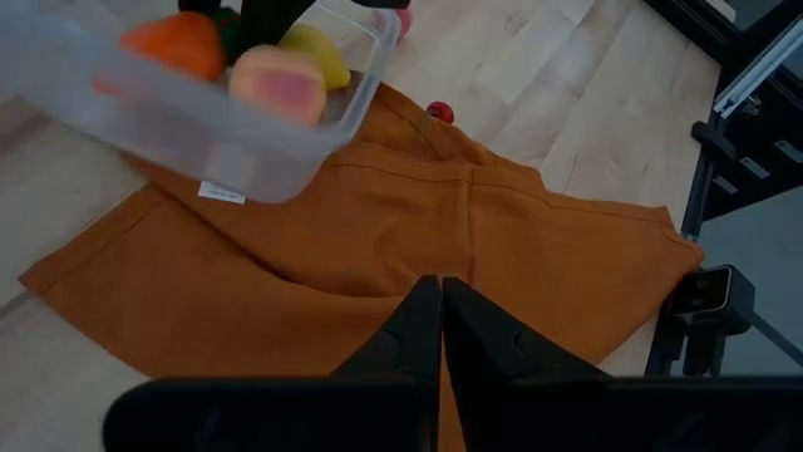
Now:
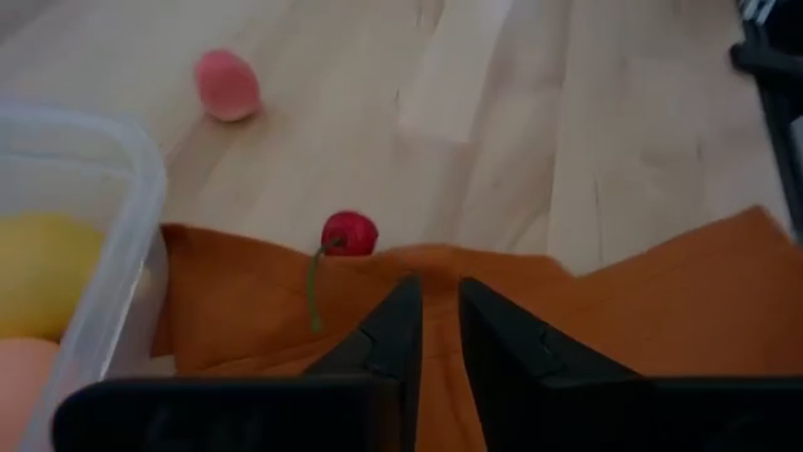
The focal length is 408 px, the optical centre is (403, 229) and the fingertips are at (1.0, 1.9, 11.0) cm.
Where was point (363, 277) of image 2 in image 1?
[445, 132]
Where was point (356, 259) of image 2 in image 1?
[444, 123]
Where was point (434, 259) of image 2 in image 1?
[477, 147]
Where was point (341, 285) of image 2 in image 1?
[434, 131]
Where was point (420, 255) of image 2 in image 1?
[471, 143]
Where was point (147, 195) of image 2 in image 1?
[387, 46]
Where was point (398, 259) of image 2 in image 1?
[462, 136]
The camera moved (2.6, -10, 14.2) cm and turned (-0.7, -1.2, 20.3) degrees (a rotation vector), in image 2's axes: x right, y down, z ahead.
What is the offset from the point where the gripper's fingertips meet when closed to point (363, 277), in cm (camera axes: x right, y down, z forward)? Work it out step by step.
In image 1: (445, 132)
Lens distortion: small
Corrected for the turn = (445, 132) rotated by (0.7, 1.2, -20.3) degrees = (416, 117)
Parallax in y = 117 - 277 = -160 px
Pixels from centre = 117 - 229 = -112 px
Depth = (focal length * move down - pixels from centre * move ahead) / parallax = (408 * (-10) - (-112) * 14.2) / (-160) = (-4080 - (-1590.4)) / (-160) = -2489.6 / (-160) = 15.6 cm
Right of the camera = (x - centre x) * depth / focal length = (363 - 403) * 15.6 / 408 = -1.5 cm
Down from the camera = (y - centre y) * depth / focal length = (277 - 229) * 15.6 / 408 = 1.8 cm
Offset = (right, down, depth) - fingertips = (-1.5, 1.8, 15.6) - (1.0, 1.9, 11.0) = (-2.5, -0.1, 4.6) cm
Would closing now pinch that exact spot? no
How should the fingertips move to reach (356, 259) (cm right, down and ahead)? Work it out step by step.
In image 1: (444, 123)
Lens distortion: small
Corrected for the turn = (444, 123) rotated by (0.7, 1.2, -20.3) degrees = (412, 108)
Parallax in y = 108 - 259 = -151 px
Pixels from centre = 108 - 229 = -121 px
Depth = (focal length * move down - pixels from centre * move ahead) / parallax = (408 * (-10) - (-121) * 14.2) / (-151) = (-4080 - (-1718.2)) / (-151) = -2361.8 / (-151) = 15.6 cm
Right of the camera = (x - centre x) * depth / focal length = (356 - 403) * 15.6 / 408 = -1.8 cm
Down from the camera = (y - centre y) * depth / focal length = (259 - 229) * 15.6 / 408 = 1.1 cm
Offset = (right, down, depth) - fingertips = (-1.8, 1.1, 15.6) - (1.0, 1.9, 11.0) = (-2.8, -0.8, 4.6) cm
Would closing now pinch that exact spot? no
